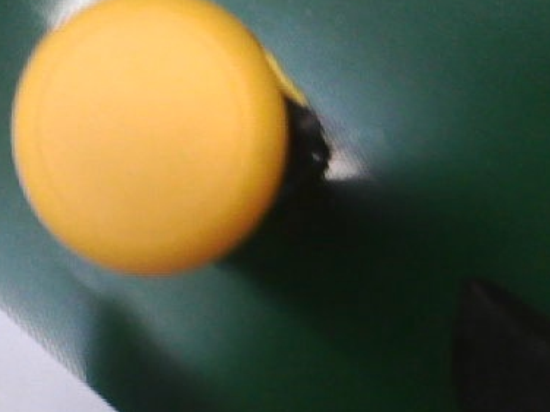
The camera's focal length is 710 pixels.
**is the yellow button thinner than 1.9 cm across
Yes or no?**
No.

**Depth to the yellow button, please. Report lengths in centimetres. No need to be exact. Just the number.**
9

